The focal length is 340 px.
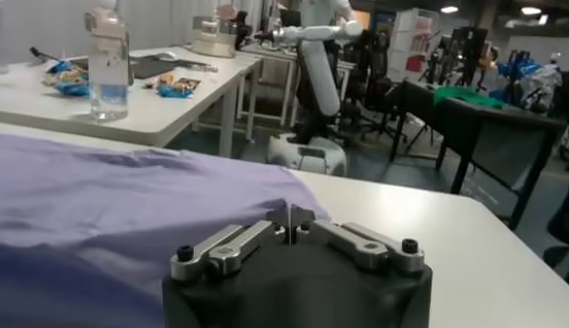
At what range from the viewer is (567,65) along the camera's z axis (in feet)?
19.71

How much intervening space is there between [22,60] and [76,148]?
1985 mm

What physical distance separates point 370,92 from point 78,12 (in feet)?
8.95

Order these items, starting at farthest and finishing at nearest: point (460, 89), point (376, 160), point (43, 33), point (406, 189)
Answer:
1. point (376, 160)
2. point (460, 89)
3. point (43, 33)
4. point (406, 189)

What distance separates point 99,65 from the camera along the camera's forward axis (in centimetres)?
65.4

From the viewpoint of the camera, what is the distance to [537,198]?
111.02 inches

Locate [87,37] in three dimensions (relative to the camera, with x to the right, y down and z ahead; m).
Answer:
(-1.449, -0.927, 2.548)

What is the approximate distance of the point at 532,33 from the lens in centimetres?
610.0

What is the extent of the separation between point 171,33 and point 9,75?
11.353ft

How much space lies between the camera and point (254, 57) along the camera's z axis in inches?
97.44

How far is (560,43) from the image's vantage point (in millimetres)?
6046

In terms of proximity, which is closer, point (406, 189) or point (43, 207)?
point (43, 207)

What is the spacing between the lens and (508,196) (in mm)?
2721

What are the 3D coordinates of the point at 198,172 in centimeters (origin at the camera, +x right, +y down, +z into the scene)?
(-12.9, 1.3, 52.1)

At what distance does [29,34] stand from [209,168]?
7.134 feet

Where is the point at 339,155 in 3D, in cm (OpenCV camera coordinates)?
(38.5, -6.1, 237.1)

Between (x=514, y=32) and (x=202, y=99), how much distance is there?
7.29m

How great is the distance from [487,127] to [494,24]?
5.58 metres

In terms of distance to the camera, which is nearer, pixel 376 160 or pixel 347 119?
pixel 376 160

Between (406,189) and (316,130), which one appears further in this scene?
(316,130)

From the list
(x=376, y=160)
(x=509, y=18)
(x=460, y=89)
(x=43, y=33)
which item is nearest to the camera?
(x=43, y=33)

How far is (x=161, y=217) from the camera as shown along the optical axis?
0.40 meters

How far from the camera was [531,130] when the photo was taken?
81.21 inches
